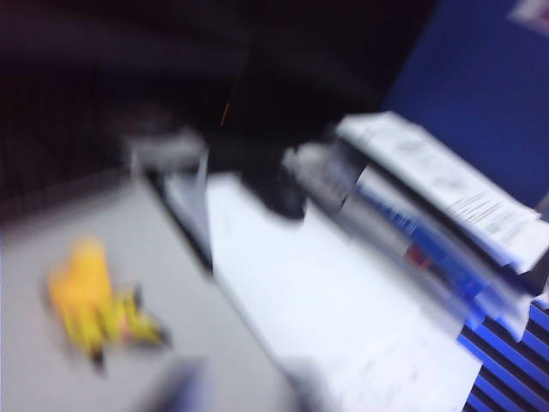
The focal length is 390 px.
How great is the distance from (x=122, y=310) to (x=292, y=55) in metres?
0.419

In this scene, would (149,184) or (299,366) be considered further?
(149,184)

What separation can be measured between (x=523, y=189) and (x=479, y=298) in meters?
0.290

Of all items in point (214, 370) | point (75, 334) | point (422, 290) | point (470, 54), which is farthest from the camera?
point (470, 54)

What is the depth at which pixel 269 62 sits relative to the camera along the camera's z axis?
0.544m

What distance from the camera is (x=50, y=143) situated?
38.5cm

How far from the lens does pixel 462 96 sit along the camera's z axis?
70.1cm

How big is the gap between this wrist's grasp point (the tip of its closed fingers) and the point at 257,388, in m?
0.256

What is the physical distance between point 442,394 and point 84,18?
1.633 ft

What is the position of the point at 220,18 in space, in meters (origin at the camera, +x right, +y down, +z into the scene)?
(-0.070, -0.215, 0.446)

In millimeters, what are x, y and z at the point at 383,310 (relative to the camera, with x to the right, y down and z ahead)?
(123, 125, 472)

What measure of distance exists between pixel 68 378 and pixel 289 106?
0.485 m

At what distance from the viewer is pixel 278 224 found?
0.523m

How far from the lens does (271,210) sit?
0.534 meters

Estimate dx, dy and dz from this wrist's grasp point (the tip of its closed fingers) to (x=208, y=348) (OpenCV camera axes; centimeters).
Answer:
(-5.3, 8.4, 24.0)

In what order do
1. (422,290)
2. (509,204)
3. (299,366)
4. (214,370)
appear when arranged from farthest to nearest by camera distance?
(509,204) → (422,290) → (299,366) → (214,370)

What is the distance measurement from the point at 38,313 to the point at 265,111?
416 mm

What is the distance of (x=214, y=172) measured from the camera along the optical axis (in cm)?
55.6

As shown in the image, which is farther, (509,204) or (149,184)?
(509,204)

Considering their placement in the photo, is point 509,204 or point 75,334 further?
point 509,204

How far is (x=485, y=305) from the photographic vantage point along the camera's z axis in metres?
0.501

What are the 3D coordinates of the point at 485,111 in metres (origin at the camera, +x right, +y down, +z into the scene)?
(0.357, -0.168, 0.688)

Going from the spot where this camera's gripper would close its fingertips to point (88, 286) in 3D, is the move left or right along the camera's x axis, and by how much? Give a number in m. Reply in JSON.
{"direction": "left", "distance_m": 0.141}

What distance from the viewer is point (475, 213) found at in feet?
1.698

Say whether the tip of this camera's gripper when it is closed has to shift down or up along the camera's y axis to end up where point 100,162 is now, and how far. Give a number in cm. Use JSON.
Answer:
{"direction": "up", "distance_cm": 8.3}

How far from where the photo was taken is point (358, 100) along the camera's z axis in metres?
0.748

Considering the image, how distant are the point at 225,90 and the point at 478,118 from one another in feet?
1.482
